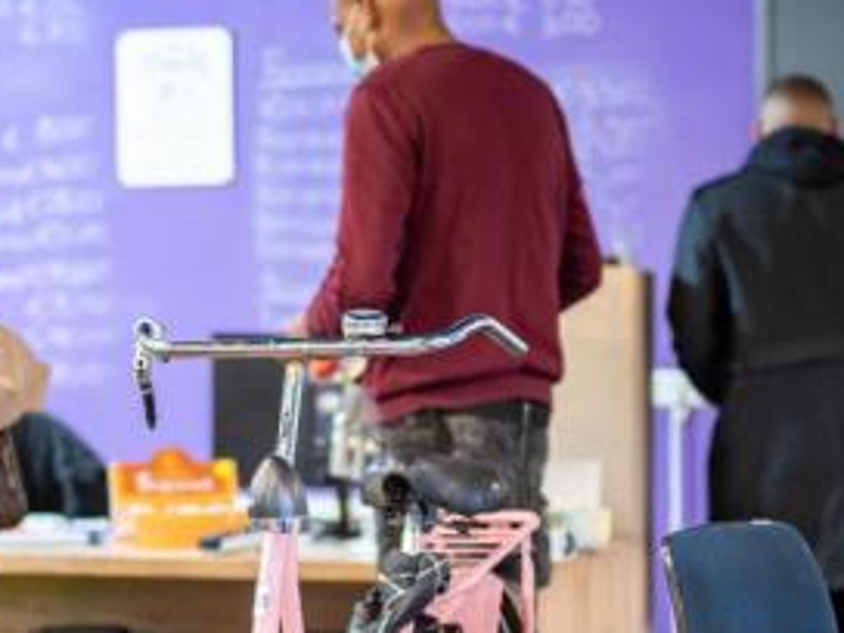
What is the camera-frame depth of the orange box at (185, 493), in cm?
516.8
